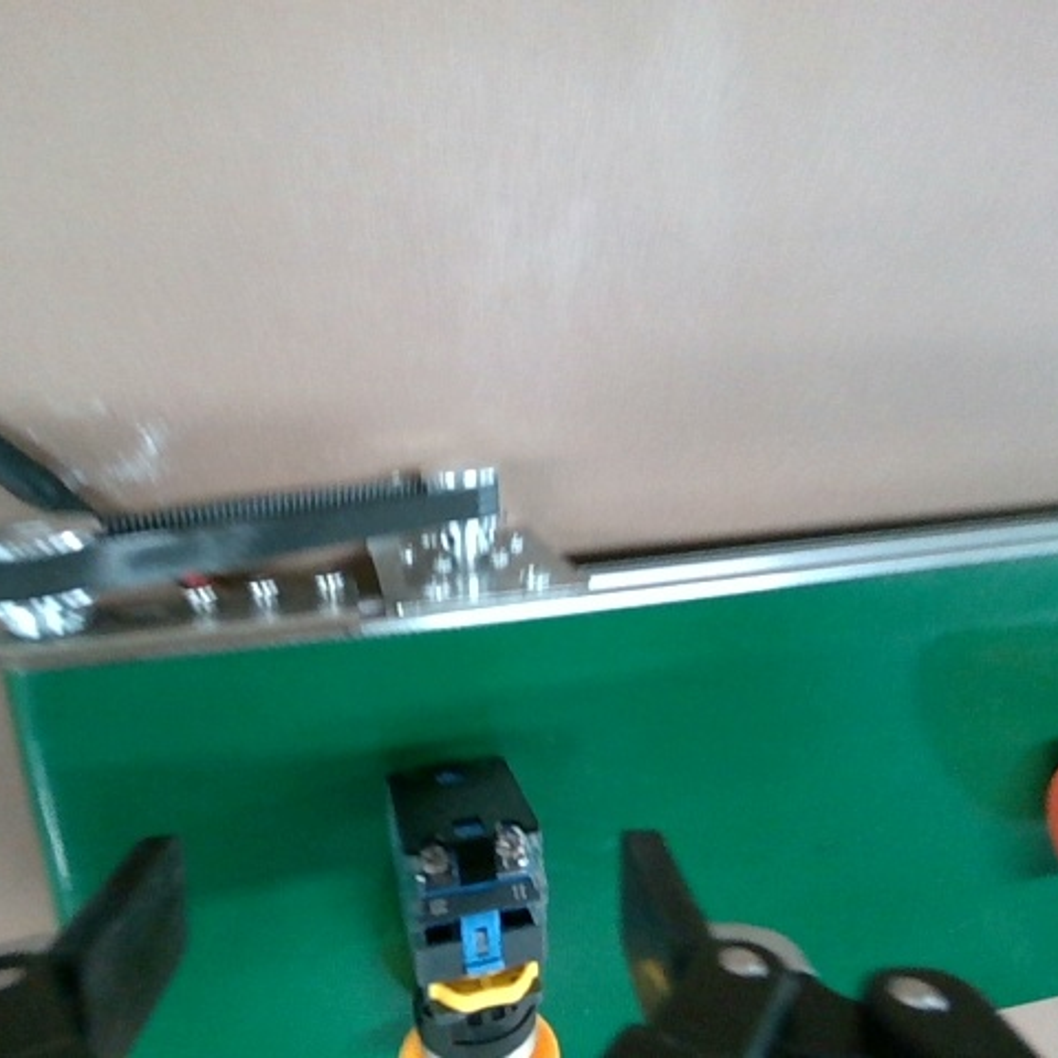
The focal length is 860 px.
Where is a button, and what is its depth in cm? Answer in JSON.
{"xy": [466, 882], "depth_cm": 17.8}
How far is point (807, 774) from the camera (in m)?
0.227
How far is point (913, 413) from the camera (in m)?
0.286
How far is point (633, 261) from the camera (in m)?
0.254
